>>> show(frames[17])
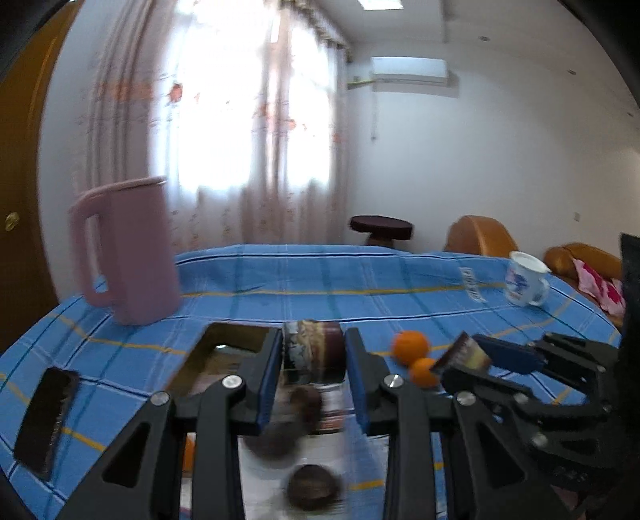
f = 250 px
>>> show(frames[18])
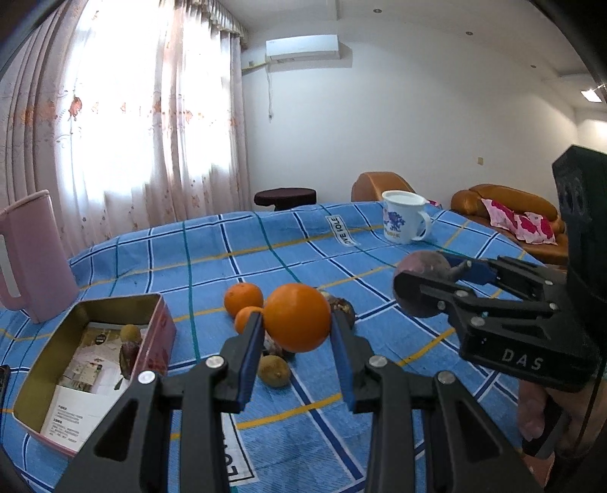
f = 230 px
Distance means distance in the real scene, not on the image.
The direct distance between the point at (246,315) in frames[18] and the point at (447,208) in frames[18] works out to 114.3 inches.
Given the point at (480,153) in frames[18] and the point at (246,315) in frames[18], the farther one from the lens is the point at (480,153) in frames[18].
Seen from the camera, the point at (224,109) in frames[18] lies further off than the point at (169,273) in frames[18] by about 57.0 inches.
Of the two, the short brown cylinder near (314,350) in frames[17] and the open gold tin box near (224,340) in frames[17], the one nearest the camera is the short brown cylinder.
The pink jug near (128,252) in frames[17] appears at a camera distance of 10.6 inches.
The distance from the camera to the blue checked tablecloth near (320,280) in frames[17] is 17.0 inches.
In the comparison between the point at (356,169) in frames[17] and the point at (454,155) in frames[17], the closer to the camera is the point at (454,155) in frames[17].
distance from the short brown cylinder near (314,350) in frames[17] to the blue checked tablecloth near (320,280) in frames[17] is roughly 12.8 inches
